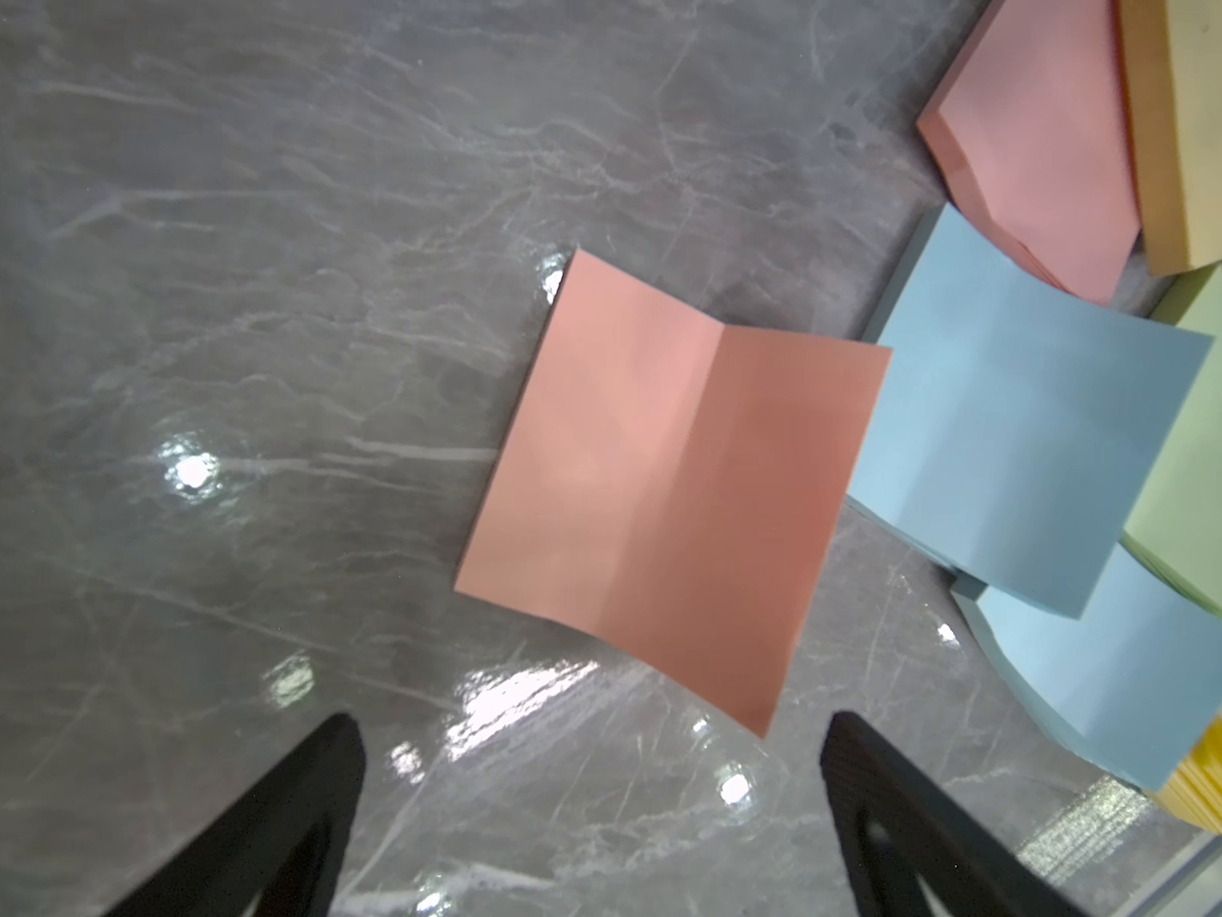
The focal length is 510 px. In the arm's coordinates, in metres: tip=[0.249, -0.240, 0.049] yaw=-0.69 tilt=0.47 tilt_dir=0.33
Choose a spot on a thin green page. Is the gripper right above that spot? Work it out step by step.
Thin green page: at (1195, 517)
Going straight down, the gripper lands at: (561, 653)
Error right in the image ≈ 0.200 m
Error up in the image ≈ 0.024 m
Image right, in the arm's axes = (cos(yaw), sin(yaw)) = (cos(-0.69), sin(-0.69)) = (0.771, -0.637)
Image up, in the arm's axes = (-sin(yaw), cos(yaw)) = (0.637, 0.771)
Move = error right × image right + error up × image up = 0.200 × (0.771, -0.637) + 0.024 × (0.637, 0.771) = (0.169, -0.109) m
Goal = tip + move = (0.249, -0.240) + (0.169, -0.109) = (0.418, -0.349) m
Length of the move = √(0.169² + (-0.109)²) = 0.201 m
Lined up (within 0.02 m)? 0.201 ≥ 0.02, so no
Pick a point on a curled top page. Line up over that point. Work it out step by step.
Curled top page: at (655, 526)
Going straight down, the gripper lands at: (561, 653)
Error right in the image ≈ 0.022 m
Error up in the image ≈ 0.032 m
Image right, in the arm's axes = (cos(yaw), sin(yaw)) = (cos(-0.69), sin(-0.69)) = (0.771, -0.637)
Image up, in the arm's axes = (-sin(yaw), cos(yaw)) = (0.637, 0.771)
Move = error right × image right + error up × image up = 0.022 × (0.771, -0.637) + 0.032 × (0.637, 0.771) = (0.037, 0.011) m
Goal = tip + move = (0.249, -0.240) + (0.037, 0.011) = (0.286, -0.229) m
Length of the move = √(0.037² + 0.011²) = 0.039 m
Lined up already (within 0.02 m)? 0.039 ≥ 0.02, so no
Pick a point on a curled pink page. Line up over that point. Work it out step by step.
Curled pink page: at (1022, 122)
Going straight down, the gripper lands at: (561, 653)
Error right in the image ≈ 0.125 m
Error up in the image ≈ 0.129 m
Image right, in the arm's axes = (cos(yaw), sin(yaw)) = (cos(-0.69), sin(-0.69)) = (0.771, -0.637)
Image up, in the arm's axes = (-sin(yaw), cos(yaw)) = (0.637, 0.771)
Move = error right × image right + error up × image up = 0.125 × (0.771, -0.637) + 0.129 × (0.637, 0.771) = (0.179, 0.020) m
Goal = tip + move = (0.249, -0.240) + (0.179, 0.020) = (0.428, -0.220) m
Length of the move = √(0.179² + 0.020²) = 0.180 m
Lined up already (within 0.02 m)? 0.180 ≥ 0.02, so no
